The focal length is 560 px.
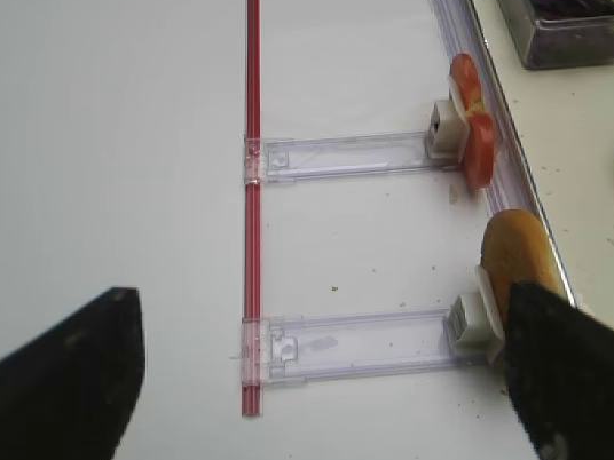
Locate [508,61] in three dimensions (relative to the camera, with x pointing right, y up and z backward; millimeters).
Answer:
(162, 136, -442)

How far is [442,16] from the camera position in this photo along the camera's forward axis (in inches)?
18.54

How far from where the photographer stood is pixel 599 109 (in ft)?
1.35

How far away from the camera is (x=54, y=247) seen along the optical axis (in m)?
0.38

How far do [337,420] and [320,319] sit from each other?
0.06m

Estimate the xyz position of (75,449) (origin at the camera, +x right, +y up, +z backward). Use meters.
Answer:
(-0.037, -0.035, -0.094)

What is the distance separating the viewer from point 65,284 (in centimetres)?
36.5

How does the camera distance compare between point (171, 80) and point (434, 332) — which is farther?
point (171, 80)

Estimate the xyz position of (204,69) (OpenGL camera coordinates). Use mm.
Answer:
(-84, 131, -454)

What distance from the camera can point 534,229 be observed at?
0.27 metres

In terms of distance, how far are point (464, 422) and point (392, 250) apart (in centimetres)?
11.0

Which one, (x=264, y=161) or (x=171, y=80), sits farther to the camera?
(x=171, y=80)

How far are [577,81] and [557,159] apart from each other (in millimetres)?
82

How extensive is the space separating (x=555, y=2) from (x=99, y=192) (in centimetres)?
38.8

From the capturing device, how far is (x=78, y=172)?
16.07 inches

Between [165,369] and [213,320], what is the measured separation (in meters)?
0.04

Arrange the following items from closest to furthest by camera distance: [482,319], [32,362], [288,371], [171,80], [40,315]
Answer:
1. [32,362]
2. [482,319]
3. [288,371]
4. [40,315]
5. [171,80]

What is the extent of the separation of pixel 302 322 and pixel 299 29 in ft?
0.86

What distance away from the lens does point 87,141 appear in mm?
422

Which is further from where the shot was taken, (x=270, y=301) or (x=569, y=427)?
(x=270, y=301)

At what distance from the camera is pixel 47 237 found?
1.255ft

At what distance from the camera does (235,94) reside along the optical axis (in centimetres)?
43.9

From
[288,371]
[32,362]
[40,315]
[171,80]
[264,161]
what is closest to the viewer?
[32,362]
